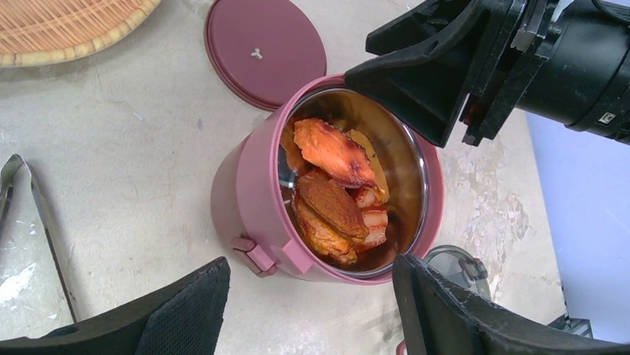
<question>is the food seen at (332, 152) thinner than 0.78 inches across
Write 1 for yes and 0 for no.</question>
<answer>0</answer>
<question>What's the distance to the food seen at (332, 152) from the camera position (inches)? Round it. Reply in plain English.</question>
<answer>It's roughly 11 inches from the lens.</answer>
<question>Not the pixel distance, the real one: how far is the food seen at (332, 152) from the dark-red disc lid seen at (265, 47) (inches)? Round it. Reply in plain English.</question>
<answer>~7 inches</answer>
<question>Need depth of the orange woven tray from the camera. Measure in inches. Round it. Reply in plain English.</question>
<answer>Somewhere near 11 inches.</answer>
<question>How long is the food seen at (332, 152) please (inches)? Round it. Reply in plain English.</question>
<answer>I'd guess 3 inches.</answer>
